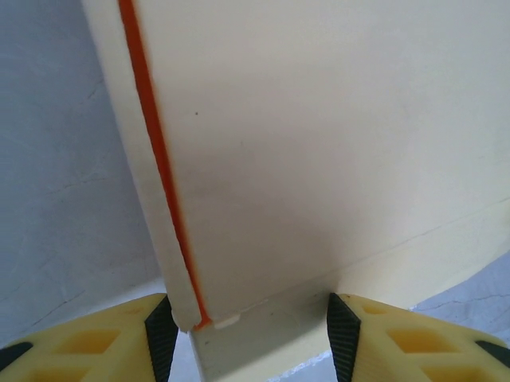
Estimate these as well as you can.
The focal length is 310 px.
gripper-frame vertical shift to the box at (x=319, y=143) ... up 44 millimetres
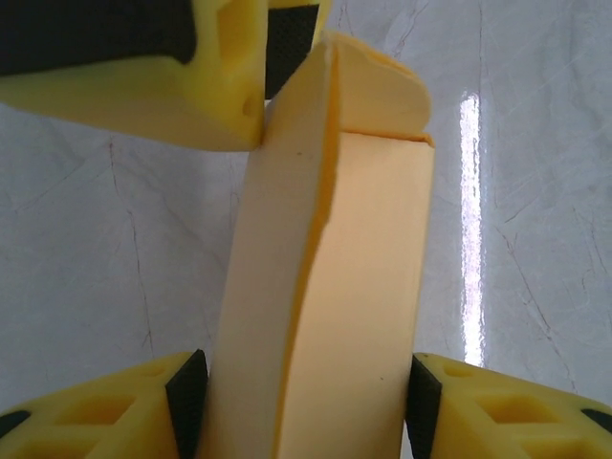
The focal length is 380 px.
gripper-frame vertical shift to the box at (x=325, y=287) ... up 30 millimetres
